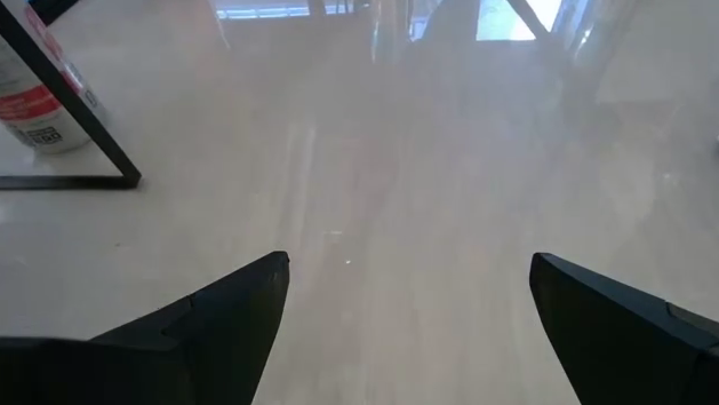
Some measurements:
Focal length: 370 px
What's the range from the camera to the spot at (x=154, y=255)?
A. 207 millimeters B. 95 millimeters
A
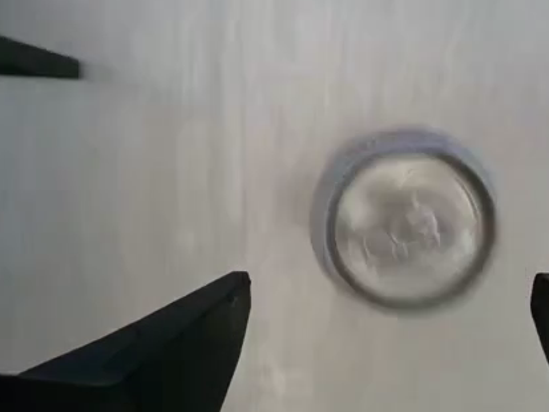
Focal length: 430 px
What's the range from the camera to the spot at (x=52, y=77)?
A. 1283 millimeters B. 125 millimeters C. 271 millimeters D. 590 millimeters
C
